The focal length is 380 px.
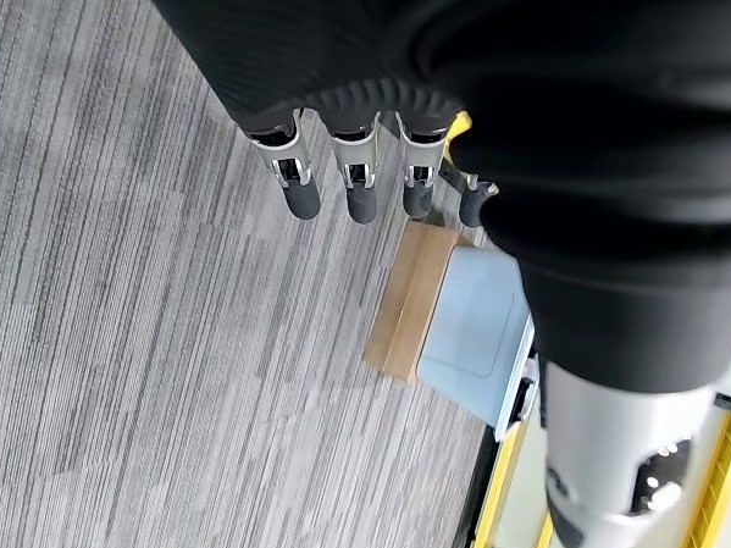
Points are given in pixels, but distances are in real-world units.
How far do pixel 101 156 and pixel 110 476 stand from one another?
41.4 cm

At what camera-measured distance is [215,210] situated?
54.6 centimetres

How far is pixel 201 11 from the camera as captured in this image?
0.073 meters

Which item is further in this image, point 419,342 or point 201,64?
point 419,342

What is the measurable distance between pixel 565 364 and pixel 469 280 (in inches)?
32.74

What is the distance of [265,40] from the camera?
0.077 metres

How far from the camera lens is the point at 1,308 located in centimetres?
40.7

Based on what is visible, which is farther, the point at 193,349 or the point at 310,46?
the point at 193,349

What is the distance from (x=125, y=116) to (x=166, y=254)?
0.162 meters

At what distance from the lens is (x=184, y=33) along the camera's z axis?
0.081 metres

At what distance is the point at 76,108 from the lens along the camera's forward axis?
419 mm

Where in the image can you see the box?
(478, 336)

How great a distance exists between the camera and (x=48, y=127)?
406 millimetres

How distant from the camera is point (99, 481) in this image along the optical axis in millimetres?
511

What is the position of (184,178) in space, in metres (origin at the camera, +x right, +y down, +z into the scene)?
(-0.229, -0.120, 0.508)

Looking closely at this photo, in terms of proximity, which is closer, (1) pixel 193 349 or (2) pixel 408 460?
(1) pixel 193 349

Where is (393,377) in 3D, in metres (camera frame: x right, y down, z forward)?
(0.070, 0.258, 0.928)

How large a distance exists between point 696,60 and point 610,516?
0.070 meters
